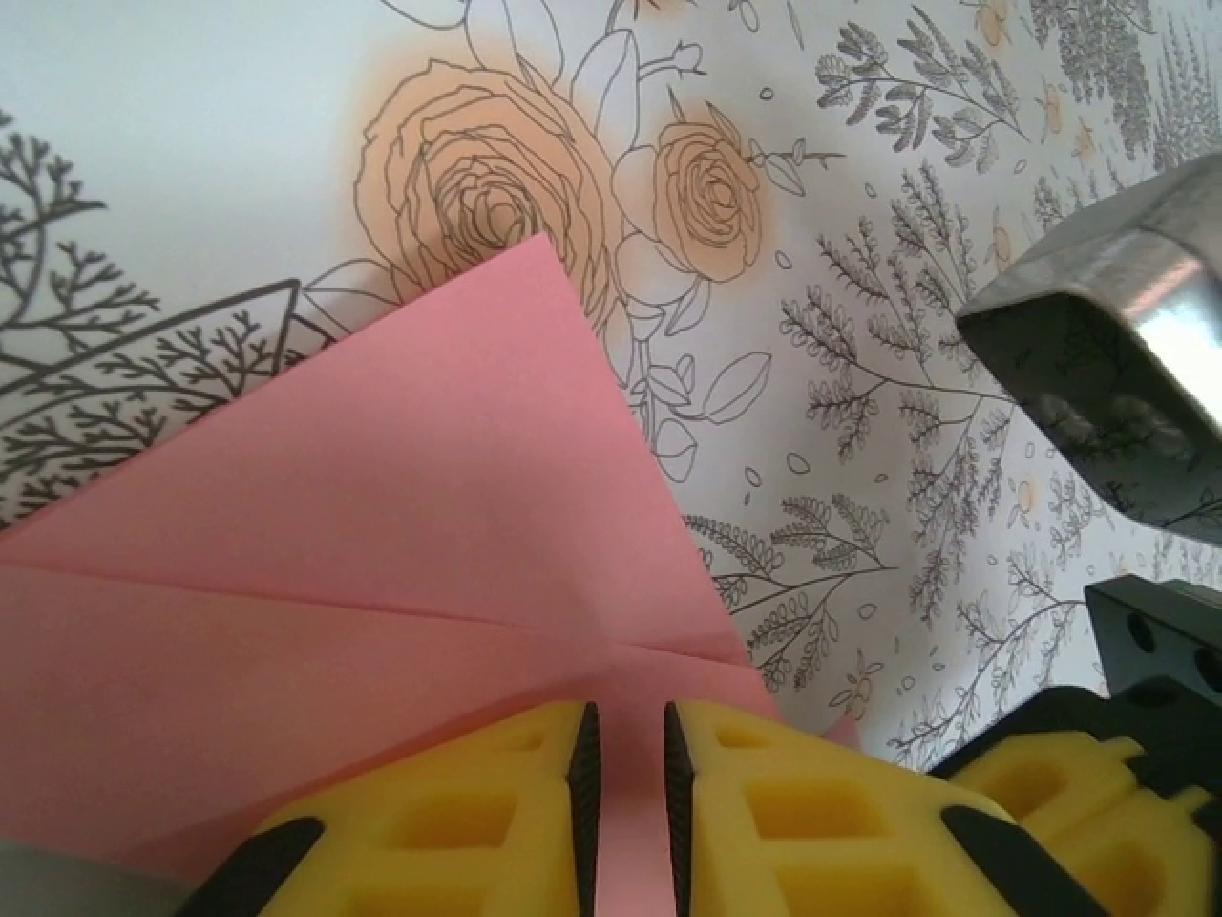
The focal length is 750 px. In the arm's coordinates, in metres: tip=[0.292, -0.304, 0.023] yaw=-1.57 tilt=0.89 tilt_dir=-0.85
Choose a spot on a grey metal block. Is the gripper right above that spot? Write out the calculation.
Grey metal block: at (1117, 352)
Spot straight below the gripper: (611, 726)
Gap right in the picture ~ 0.027 m
Gap up in the picture ~ 0.043 m
Picture right, in the arm's axes = (cos(yaw), sin(yaw)) = (cos(-1.57), sin(-1.57)) = (0.001, -1.000)
Picture up, in the arm's axes = (-sin(yaw), cos(yaw)) = (1.000, 0.001)
Move = gap right * picture right + gap up * picture up = 0.027 * (0.001, -1.000) + 0.043 * (1.000, 0.001) = (0.043, -0.027) m
Goal = tip + move = (0.292, -0.304) + (0.043, -0.027) = (0.335, -0.331) m
Length of the move = sqrt(0.043**2 + (-0.027)**2) = 0.051 m
Lined up (within 0.02 m)? 0.051 >= 0.02, so no
